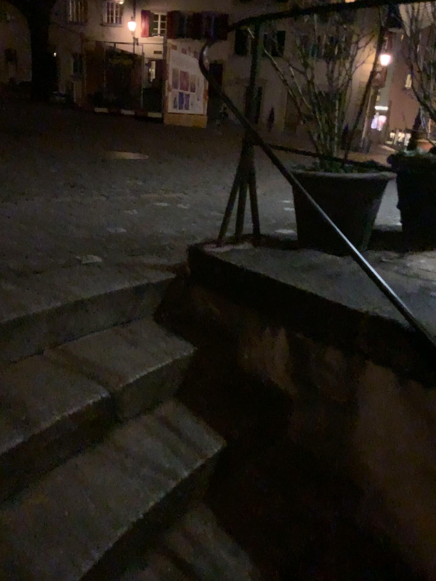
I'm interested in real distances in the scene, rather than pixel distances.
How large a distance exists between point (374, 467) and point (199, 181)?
316 centimetres

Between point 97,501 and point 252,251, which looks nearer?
point 97,501

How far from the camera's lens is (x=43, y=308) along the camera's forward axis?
5.34 ft

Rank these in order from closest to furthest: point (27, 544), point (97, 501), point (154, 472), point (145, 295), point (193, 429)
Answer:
point (27, 544) < point (97, 501) < point (154, 472) < point (193, 429) < point (145, 295)

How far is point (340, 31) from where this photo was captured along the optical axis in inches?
74.7

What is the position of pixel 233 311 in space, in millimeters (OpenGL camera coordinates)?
(69, -110, -1973)

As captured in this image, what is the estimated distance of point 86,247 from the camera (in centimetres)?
230

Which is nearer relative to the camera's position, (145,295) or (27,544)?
(27,544)

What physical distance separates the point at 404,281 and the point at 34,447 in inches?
56.5

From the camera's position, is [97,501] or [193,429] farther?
[193,429]

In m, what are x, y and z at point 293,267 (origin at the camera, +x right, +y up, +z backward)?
(0.30, 0.06, -1.88)

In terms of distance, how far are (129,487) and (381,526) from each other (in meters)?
0.87

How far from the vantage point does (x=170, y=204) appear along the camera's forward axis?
3.35 m

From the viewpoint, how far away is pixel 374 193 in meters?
2.07

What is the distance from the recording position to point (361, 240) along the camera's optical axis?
2172 mm

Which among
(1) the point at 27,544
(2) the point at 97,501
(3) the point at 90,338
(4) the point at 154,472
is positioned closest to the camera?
(1) the point at 27,544

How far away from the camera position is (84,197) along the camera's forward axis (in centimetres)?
345

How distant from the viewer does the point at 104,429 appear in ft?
4.92

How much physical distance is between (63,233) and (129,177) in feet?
6.47

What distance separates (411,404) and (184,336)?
88cm

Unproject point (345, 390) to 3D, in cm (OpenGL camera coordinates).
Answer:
(43, -36, -161)

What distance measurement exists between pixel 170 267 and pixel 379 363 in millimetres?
990

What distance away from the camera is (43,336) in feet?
5.34
